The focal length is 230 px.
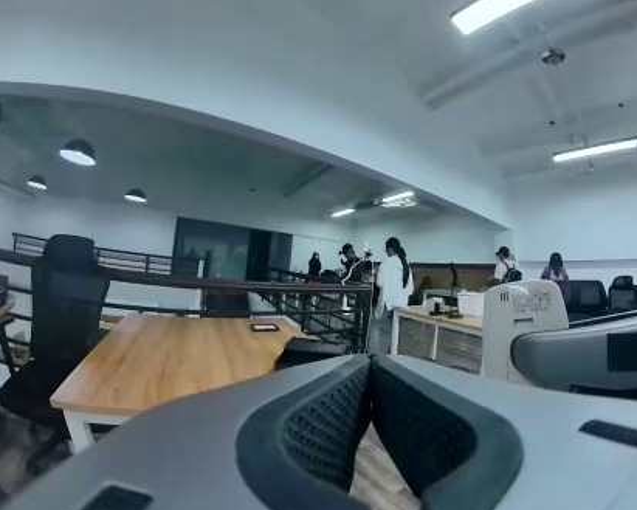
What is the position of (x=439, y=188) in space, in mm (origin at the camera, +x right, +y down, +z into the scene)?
(1616, -916, 2805)

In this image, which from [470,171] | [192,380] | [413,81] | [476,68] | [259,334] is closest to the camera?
[192,380]

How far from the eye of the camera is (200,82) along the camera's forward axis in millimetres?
1582

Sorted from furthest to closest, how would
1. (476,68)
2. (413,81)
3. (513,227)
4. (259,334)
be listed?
1. (513,227)
2. (413,81)
3. (476,68)
4. (259,334)

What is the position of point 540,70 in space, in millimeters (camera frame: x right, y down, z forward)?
(2500, -2245, 1499)

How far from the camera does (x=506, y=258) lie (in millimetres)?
3558

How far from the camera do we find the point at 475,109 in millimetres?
2515

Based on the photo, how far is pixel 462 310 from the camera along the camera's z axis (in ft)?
7.375

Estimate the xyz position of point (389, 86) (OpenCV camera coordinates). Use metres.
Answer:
(0.790, -2.096, 2.382)

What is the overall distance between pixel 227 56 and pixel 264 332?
2.229m

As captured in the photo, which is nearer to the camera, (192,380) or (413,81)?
(192,380)

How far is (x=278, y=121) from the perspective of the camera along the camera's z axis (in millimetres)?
1875

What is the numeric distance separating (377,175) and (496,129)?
2.461 metres

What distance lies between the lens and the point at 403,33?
177.8 cm

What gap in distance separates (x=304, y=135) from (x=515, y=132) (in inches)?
136.15

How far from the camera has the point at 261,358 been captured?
3.641 feet

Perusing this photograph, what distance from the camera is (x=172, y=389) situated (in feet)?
2.365

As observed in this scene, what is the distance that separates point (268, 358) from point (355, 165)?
194.2 centimetres

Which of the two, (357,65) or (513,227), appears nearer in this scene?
(357,65)

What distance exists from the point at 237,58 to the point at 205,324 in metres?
2.144

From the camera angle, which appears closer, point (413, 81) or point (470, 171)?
point (413, 81)

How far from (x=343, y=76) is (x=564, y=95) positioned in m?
2.953

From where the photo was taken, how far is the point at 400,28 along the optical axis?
1.733 meters
